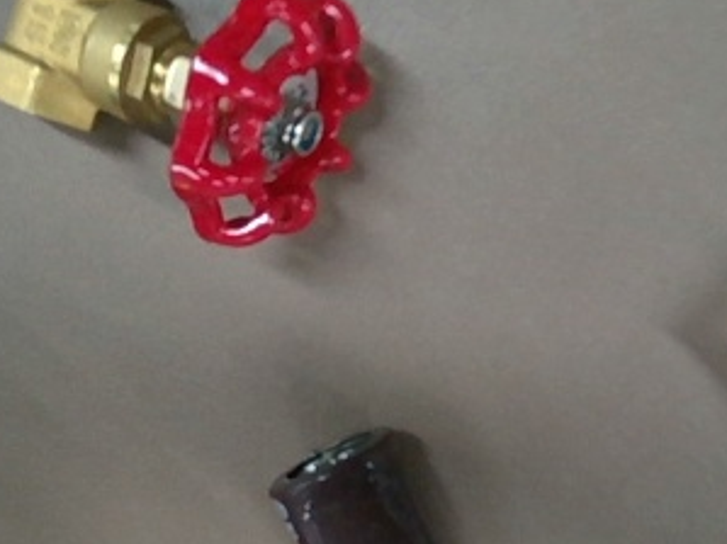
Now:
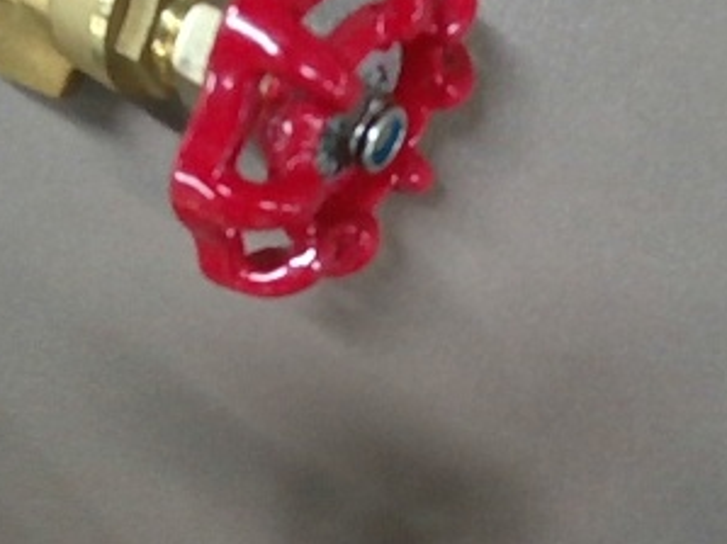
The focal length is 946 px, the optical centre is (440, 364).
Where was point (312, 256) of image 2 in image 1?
[268, 215]
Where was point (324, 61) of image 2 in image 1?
[257, 85]
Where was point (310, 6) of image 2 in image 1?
[244, 52]
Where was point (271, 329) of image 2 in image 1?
[253, 278]
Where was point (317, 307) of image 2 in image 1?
[284, 260]
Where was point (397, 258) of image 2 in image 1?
[337, 221]
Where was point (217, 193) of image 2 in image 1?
[199, 174]
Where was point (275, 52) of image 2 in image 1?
[226, 82]
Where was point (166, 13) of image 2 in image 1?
[157, 65]
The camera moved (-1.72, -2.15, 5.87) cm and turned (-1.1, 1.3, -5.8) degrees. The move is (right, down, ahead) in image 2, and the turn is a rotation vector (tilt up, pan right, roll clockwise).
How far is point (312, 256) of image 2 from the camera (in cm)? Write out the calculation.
Match in image 1: (268, 215)
Lens distortion: small
Corrected for the turn = (268, 215) rotated by (1.1, -1.3, 5.8) degrees = (262, 178)
Parallax in y = 178 − 256 = -78 px
Pixels from centre = 178 − 364 = -186 px
Depth = (focal length × move down − pixels from centre × move ahead) ÷ parallax = (946 × (-2.15) − (-186) × 5.87) ÷ (-78) = (-2033.9 − (-1091.82)) ÷ (-78) = -942.08 ÷ (-78) = 12.1 cm
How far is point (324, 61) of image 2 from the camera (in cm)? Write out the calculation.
Match in image 1: (257, 85)
Lens distortion: small
Corrected for the turn = (257, 85) rotated by (1.1, -1.3, 5.8) degrees = (264, 46)
Parallax in x = 264 − 324 = -60 px
Pixels from centre = 264 − 440 = -176 px
Depth = (focal length × move right − pixels from centre × move ahead) ÷ parallax = (946 × (-1.72) − (-176) × 5.87) ÷ (-60) = (-1627.12 − (-1033.12)) ÷ (-60) = -594 ÷ (-60) = 9.9 cm
